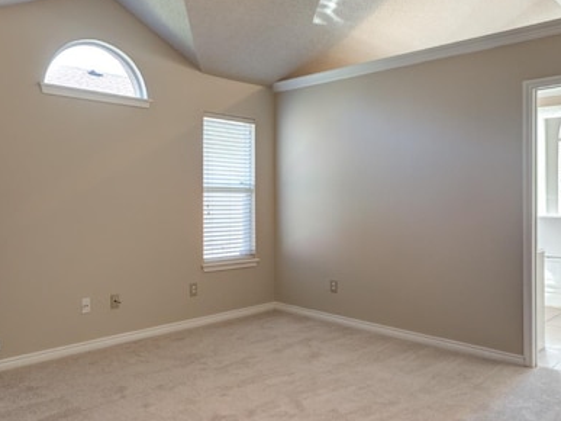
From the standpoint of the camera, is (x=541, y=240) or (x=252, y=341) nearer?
(x=252, y=341)

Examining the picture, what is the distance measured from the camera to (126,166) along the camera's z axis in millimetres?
4284

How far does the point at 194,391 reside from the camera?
3.24 m

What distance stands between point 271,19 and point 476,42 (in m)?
1.76

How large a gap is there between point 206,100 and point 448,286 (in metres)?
2.88

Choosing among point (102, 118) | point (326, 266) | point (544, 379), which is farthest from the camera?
point (326, 266)

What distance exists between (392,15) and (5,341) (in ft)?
14.2

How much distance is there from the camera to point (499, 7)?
192 inches

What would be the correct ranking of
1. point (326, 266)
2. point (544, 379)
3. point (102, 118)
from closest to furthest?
point (544, 379), point (102, 118), point (326, 266)

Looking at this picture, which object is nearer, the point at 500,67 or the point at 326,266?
the point at 500,67

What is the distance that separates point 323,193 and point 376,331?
1466 millimetres

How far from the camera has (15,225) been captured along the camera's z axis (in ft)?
12.0

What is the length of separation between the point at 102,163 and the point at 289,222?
7.16ft

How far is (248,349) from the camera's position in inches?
163

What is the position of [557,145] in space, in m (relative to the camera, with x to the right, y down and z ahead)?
(3.51, -0.82, 6.23)

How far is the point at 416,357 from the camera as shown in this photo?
394 centimetres

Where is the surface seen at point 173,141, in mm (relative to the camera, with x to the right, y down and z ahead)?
(-1021, -658, 4617)

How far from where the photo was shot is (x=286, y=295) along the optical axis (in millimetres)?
5549

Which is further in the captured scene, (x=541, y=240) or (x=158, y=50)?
(x=541, y=240)

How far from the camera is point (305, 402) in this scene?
10.1 ft

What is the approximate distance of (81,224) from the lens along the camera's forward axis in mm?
4018

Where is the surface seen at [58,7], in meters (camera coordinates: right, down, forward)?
(-1.76, -1.61, 3.82)

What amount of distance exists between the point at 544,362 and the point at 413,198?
163 cm
